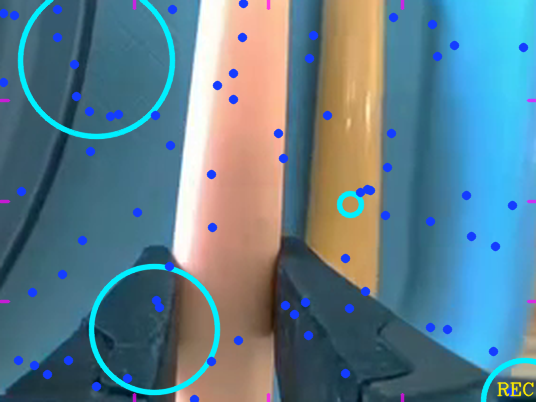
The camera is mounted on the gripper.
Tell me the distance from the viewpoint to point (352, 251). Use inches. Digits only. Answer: 6.2
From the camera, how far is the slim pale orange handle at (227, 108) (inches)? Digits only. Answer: 3.8
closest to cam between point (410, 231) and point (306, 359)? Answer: point (306, 359)
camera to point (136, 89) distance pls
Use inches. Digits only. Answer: 5.7
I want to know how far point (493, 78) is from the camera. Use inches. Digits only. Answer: 5.8
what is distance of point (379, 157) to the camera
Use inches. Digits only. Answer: 6.1
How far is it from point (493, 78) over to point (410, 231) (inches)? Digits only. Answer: 1.7
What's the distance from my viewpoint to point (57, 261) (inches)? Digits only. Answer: 5.9
